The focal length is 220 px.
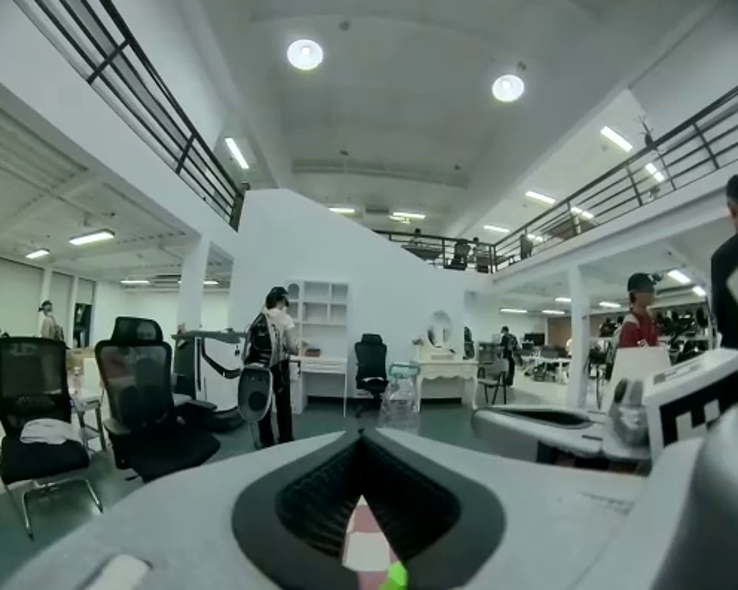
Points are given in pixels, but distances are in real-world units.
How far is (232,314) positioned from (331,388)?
196.9cm

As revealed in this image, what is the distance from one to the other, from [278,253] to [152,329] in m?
2.543

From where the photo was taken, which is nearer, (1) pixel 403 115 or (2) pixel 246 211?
(2) pixel 246 211

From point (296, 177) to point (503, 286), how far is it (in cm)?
659.9

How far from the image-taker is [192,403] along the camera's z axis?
1.104 metres

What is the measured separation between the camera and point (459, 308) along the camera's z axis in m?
3.737

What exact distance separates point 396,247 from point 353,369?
6.905ft

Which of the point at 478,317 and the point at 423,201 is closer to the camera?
the point at 478,317

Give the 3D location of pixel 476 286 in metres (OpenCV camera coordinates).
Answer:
(2.723, -0.259, 5.439)

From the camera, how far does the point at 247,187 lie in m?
3.890

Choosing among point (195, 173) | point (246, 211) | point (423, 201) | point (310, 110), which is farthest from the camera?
point (423, 201)

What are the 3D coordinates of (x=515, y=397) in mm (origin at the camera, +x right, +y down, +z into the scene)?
(2876, 1931, 3686)

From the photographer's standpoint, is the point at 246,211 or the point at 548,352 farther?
the point at 548,352

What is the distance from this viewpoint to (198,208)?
242.8 centimetres

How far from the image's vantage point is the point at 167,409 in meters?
1.026

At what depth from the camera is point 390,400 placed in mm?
433

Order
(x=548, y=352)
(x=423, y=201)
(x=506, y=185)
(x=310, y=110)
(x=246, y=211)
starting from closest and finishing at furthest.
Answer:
(x=246, y=211) < (x=310, y=110) < (x=506, y=185) < (x=548, y=352) < (x=423, y=201)

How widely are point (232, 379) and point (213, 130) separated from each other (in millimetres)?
3811

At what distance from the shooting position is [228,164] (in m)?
5.017

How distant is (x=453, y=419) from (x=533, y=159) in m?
5.396

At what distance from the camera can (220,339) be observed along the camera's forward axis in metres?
2.072

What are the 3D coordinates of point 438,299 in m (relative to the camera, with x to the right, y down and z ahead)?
(1.158, 0.064, 3.706)

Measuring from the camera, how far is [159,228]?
2687 millimetres
